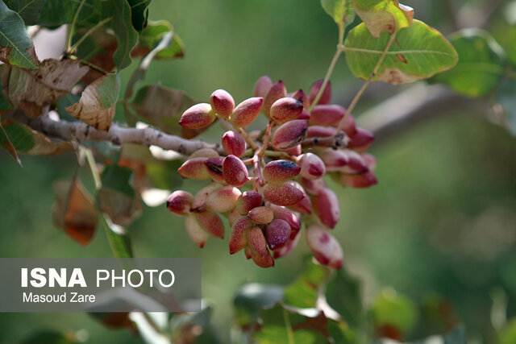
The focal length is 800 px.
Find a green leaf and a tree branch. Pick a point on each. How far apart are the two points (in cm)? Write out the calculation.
Green leaf: at (401, 55), depth ≈ 47.0 cm
Tree branch: at (110, 135), depth ≈ 48.5 cm
Difference in the image plane ≈ 18.0 cm
Depth difference = 48.5 - 47.0 = 1.5 cm
Straight-line distance = √(difference in the image plane² + depth difference²) = √(18.0² + 1.5²) = 18.1 cm
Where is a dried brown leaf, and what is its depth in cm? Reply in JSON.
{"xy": [43, 84], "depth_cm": 45.7}
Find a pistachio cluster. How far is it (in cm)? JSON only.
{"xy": [273, 172], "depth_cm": 41.8}
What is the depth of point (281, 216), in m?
0.42
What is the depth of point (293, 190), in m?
0.42
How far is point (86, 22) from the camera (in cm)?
49.9
